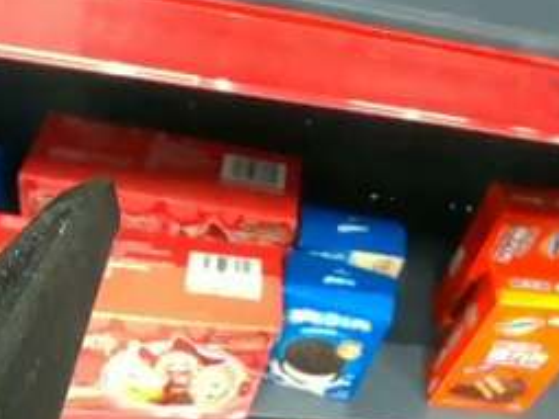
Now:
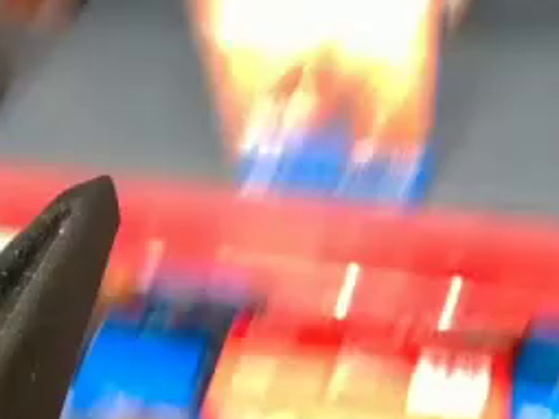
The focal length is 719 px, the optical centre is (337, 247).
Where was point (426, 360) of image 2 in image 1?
[200, 255]
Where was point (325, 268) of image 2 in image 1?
[120, 52]
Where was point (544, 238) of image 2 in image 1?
[349, 17]
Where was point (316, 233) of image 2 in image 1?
[113, 7]
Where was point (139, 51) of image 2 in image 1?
out of view
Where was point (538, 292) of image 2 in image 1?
[339, 84]
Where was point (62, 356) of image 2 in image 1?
on the gripper
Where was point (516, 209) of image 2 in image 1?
out of view
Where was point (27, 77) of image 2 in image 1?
out of view
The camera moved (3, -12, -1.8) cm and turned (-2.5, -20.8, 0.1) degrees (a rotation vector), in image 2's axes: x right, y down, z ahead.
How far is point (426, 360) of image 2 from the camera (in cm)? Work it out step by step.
Same point in image 1: (200, 255)
Lens distortion: small
Without the rotation = (200, 255) rotated by (2.5, 20.8, -0.1) degrees = (464, 223)
Disparity in y = 223 - 360 = -137 px
Pixels from centre = 223 - 247 = -24 px
Depth = (focal length * move down - pixels from centre * move ahead) / disparity = (719 * (-12) - (-24) * (-1.8)) / (-137) = (-8628 - 43.2) / (-137) = -8671.2 / (-137) = 63.3 cm
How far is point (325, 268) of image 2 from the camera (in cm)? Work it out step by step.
Same point in image 1: (120, 52)
Lens distortion: small
Without the rotation = (120, 52) rotated by (2.5, 20.8, -0.1) degrees = (386, 26)
Disparity in y = 26 - 268 = -242 px
Pixels from centre = 26 - 247 = -221 px
Depth = (focal length * move down - pixels from centre * move ahead) / disparity = (719 * (-12) - (-221) * (-1.8)) / (-242) = (-8628 - 397.8) / (-242) = -9025.8 / (-242) = 37.3 cm
